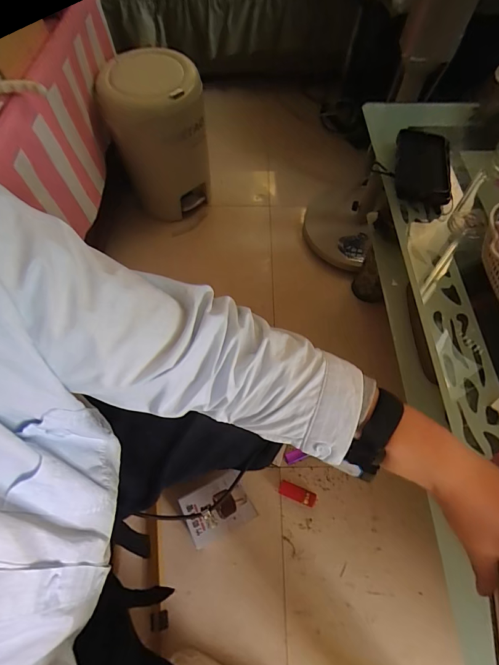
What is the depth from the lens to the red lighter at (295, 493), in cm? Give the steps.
Opposite edges: (279, 485), (315, 501)
Actual span parallel to the image plane ≈ 8.1 cm
Apparent span = √((315 - 279)² + (501 - 485)²) = 39 px
Focal length ≈ 360 px
Depth = focal length · actual span / apparent span = 360 · 8.1 / 39 = 74.8 cm
